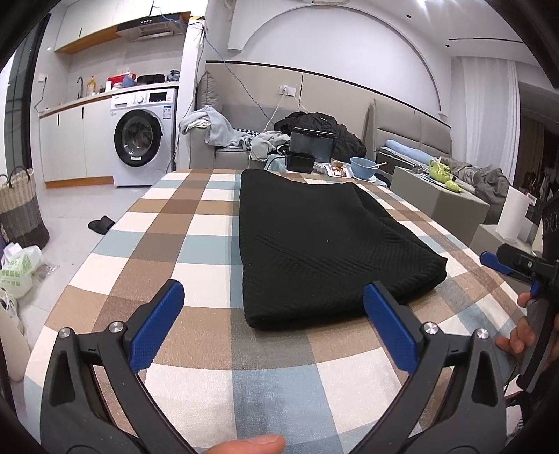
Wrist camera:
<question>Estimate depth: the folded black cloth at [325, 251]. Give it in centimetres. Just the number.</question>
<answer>24.7</answer>
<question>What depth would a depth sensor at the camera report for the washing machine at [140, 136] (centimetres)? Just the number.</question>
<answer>151.4</answer>
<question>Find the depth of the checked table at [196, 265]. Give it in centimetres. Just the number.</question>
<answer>23.8</answer>
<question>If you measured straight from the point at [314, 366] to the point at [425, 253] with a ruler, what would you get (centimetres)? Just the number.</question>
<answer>19.9</answer>
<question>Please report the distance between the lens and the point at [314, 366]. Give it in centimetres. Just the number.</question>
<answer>14.1</answer>
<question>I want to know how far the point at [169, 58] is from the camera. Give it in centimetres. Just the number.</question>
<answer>170.1</answer>
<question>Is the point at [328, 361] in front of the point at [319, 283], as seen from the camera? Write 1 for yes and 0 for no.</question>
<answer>1</answer>
